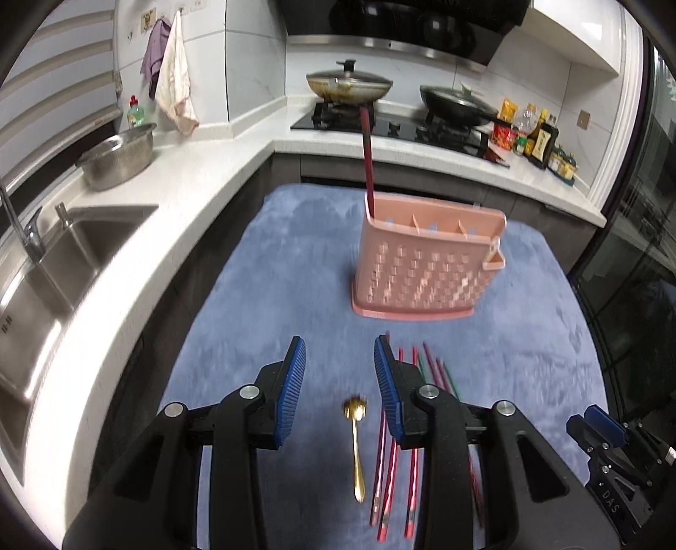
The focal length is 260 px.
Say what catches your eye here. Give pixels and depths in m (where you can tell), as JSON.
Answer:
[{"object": "steel bowl", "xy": [118, 158]}, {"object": "blue mat", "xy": [527, 360], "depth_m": 0.302}, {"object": "sink", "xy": [50, 270]}, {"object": "pink perforated utensil holder", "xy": [416, 266], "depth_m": 0.275}, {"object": "gold spoon", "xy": [357, 444], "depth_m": 0.235}]

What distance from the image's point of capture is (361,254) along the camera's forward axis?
29.1 cm

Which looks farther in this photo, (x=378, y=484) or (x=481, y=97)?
(x=481, y=97)

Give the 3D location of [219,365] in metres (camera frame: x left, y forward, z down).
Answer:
(0.147, 0.284, 0.112)

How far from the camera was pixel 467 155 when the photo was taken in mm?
723

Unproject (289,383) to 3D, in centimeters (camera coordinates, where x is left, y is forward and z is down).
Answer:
(1.8, 8.6, 3.9)

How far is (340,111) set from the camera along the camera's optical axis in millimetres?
836

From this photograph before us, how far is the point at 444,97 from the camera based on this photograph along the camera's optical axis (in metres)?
0.698

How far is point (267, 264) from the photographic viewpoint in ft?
1.318

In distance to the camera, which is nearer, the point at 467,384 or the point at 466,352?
the point at 467,384

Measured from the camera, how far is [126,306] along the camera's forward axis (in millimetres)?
248

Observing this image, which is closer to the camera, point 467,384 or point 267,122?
point 467,384

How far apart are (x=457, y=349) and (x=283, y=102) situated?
121.1 cm

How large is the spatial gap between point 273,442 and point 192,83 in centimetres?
88.1

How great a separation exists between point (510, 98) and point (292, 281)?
54.19 inches

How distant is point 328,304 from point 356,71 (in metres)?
0.882

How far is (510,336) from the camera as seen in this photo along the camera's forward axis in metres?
0.331

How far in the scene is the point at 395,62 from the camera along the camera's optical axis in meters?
0.870
